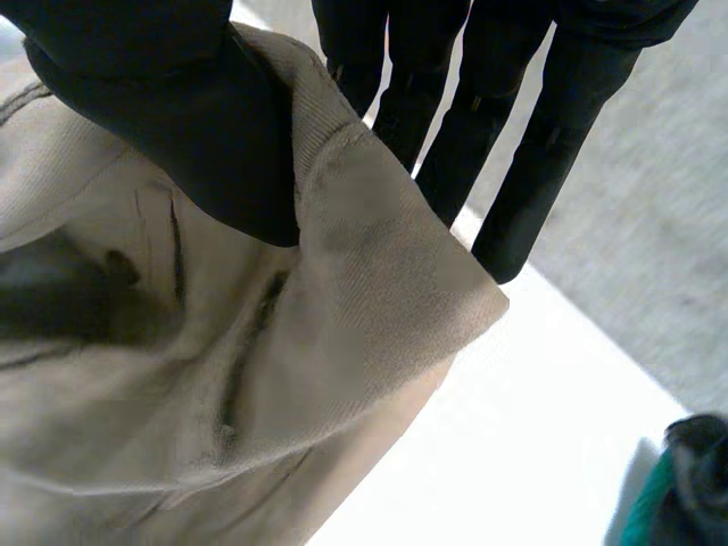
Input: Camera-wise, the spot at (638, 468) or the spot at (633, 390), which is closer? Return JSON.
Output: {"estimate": "spot at (638, 468)"}
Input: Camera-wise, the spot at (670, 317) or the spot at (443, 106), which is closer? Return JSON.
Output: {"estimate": "spot at (670, 317)"}
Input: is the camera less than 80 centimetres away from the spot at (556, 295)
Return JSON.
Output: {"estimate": true}
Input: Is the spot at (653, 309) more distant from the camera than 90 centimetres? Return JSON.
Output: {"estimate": false}
